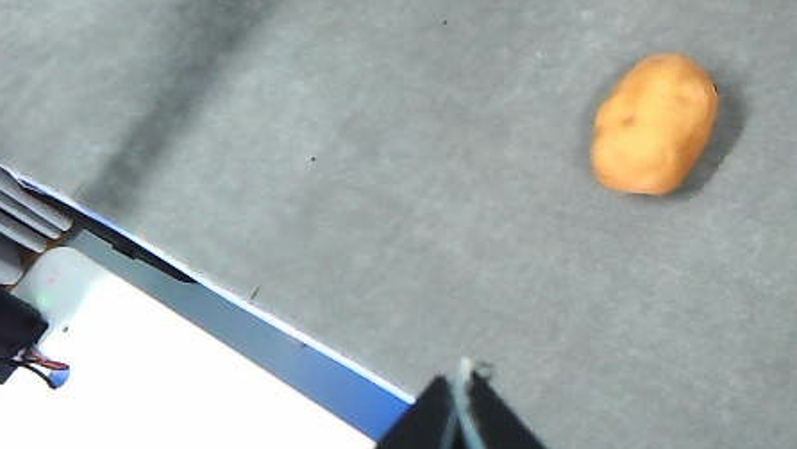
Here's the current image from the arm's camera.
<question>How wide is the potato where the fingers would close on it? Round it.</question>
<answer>Probably around 0.06 m.</answer>
